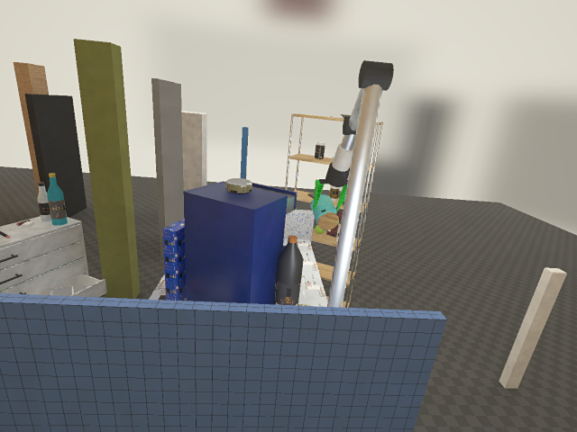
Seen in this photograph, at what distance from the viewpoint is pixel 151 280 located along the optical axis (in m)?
2.413

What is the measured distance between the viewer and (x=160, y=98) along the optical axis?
2355 millimetres

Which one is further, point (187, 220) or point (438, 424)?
point (438, 424)

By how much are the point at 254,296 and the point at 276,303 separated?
0.127 meters

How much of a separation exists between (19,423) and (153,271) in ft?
7.028

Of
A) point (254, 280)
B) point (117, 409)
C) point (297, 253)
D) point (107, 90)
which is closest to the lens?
point (117, 409)

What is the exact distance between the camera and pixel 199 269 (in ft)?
3.435

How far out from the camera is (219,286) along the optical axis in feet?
3.361

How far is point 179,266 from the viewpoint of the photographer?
3.662ft

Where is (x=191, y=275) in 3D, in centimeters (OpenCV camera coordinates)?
(-33.1, 20.5, 107.4)

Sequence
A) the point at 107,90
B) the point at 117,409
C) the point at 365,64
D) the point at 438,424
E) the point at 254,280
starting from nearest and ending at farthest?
the point at 117,409, the point at 365,64, the point at 254,280, the point at 438,424, the point at 107,90

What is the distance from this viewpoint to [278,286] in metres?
1.078

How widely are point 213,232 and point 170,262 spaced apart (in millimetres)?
246

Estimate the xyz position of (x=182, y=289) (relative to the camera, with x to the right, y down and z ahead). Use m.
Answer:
(-0.391, 0.271, 1.160)

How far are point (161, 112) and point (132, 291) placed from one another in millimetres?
1332

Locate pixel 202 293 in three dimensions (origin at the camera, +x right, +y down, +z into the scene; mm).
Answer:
(-294, 266, 1072)

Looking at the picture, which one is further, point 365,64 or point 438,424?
point 438,424

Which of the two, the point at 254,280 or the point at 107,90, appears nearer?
the point at 254,280

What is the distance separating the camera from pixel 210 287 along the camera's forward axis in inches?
41.15

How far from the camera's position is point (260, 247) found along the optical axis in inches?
37.85

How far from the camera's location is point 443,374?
1.773 metres

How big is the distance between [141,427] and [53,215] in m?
1.752

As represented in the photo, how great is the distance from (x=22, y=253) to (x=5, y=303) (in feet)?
5.207
